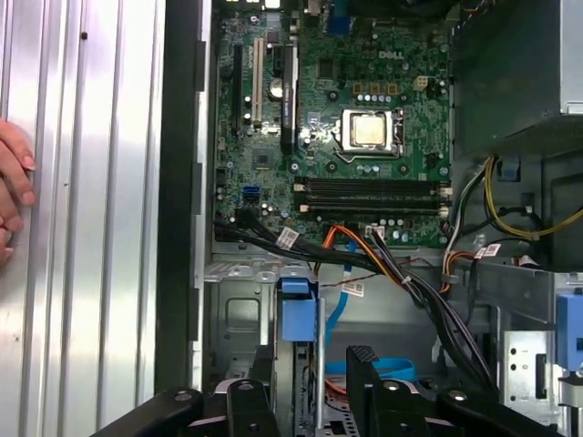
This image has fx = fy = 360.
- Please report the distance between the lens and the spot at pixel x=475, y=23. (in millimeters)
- 350 mm
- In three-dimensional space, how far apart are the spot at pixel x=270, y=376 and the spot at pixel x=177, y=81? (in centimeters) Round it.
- 18 cm
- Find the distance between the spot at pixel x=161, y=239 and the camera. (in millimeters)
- 215 mm
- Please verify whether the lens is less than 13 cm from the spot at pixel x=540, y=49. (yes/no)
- no
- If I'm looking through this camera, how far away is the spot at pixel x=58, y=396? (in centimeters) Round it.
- 38 cm
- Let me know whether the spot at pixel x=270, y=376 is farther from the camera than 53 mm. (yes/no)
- yes
